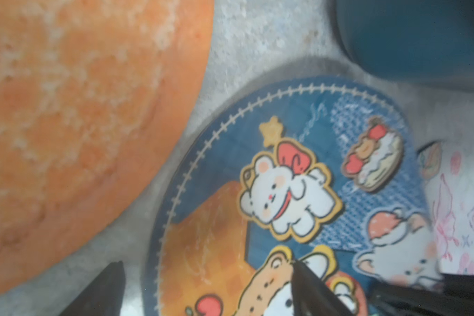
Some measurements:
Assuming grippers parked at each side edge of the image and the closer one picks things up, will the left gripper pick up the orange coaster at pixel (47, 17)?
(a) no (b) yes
(b)
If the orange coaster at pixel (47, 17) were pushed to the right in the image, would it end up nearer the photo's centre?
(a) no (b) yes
(b)
